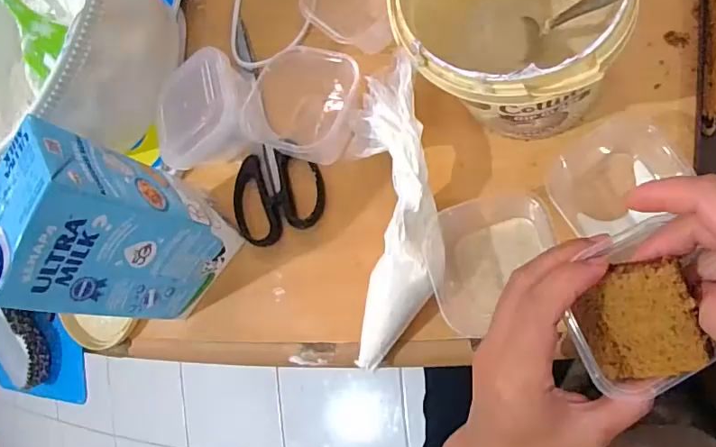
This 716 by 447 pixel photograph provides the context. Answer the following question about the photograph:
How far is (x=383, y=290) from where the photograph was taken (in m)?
0.34

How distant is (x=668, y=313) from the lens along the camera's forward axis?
211 millimetres

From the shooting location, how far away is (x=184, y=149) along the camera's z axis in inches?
15.70

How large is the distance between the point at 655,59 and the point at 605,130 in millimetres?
66

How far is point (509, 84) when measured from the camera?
0.835 ft

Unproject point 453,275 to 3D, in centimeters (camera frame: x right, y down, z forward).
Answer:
(6.2, 3.4, 35.7)

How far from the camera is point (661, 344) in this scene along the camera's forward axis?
219mm

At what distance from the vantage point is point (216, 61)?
15.61 inches

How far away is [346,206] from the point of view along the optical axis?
403 mm

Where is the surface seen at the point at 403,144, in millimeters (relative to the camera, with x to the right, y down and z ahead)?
(28, -49, 342)

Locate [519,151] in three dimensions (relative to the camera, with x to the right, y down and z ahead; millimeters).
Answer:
(109, -49, 362)

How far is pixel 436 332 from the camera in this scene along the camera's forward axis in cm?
36.9

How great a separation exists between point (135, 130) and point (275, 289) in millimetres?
175

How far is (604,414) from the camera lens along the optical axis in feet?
0.75
